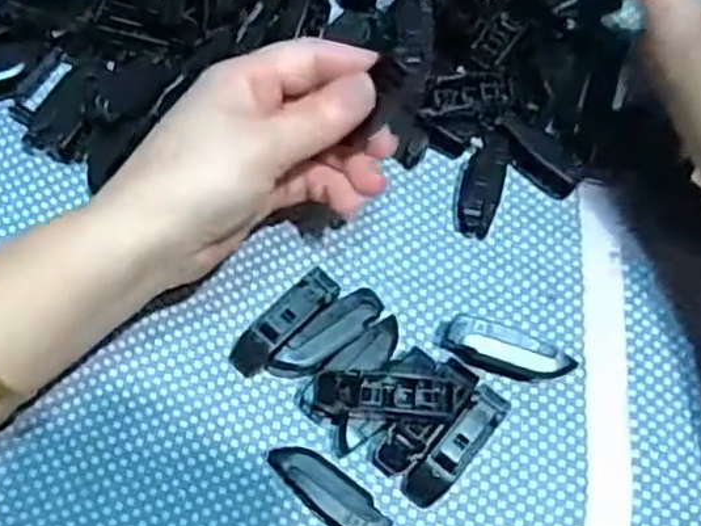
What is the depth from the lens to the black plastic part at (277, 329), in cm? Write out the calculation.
Opposite edges: (234, 368), (329, 277)
Real size parallel to the image plane ≈ 5.8 cm
Size in pixels = √((329 - 234)² + (368 - 277)²) = 132 px
Focal length ≈ 790 px
Distance = focal length · real size / size in pixels = 790 · 5.8 / 132 = 34.7 cm
